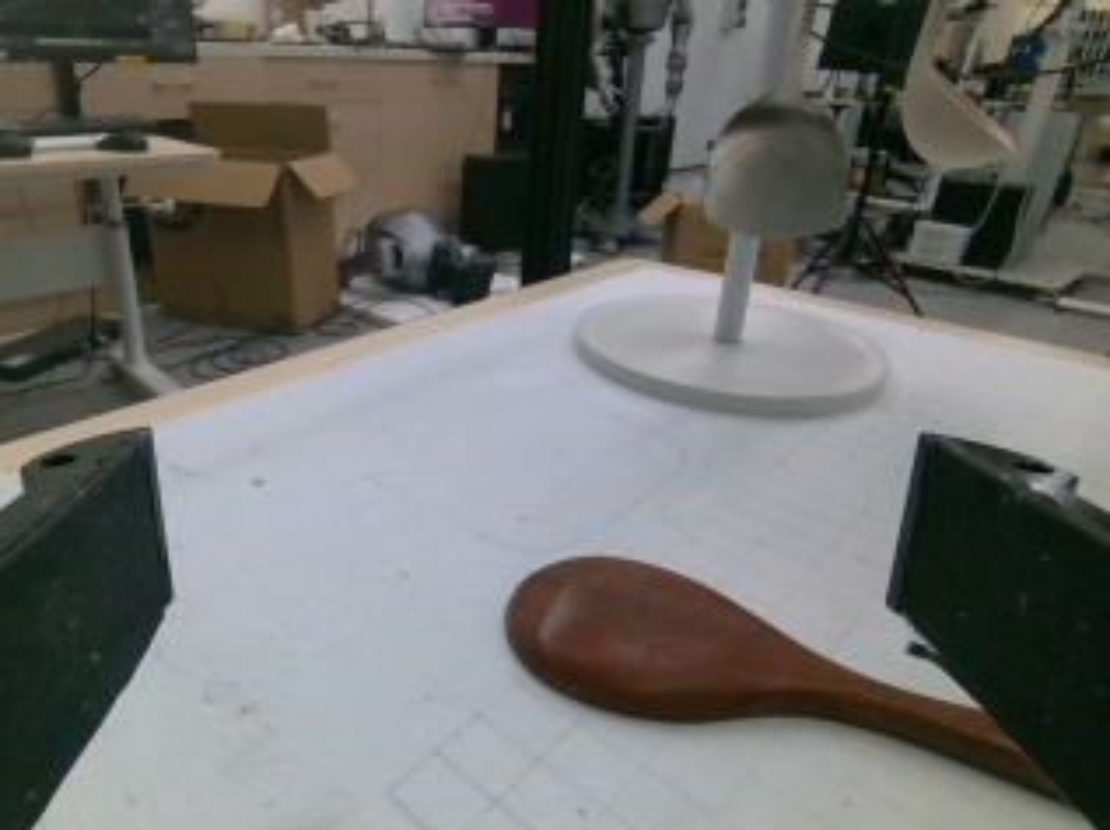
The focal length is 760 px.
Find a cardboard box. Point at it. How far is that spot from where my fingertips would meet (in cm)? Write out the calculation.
Where the fingertips would meet: at (517, 469), depth ≈ 11.4 cm
Cardboard box: at (246, 239), depth ≈ 227.6 cm
Forward = object depth − fingertip depth = 227.6 − 11.4 = 216.2 cm
Right of the fingertips ≈ -62.6 cm
Down from the fingertips ≈ -54.7 cm
Straight-line distance = √(forward² + right² + down²) = √(216.2² + (-62.6)² + (-54.7)²) = 231.6 cm
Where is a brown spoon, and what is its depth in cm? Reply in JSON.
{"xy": [625, 632], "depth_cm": 25.6}
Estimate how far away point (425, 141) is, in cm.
324.8
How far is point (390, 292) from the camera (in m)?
2.68
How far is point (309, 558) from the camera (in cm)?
31.0
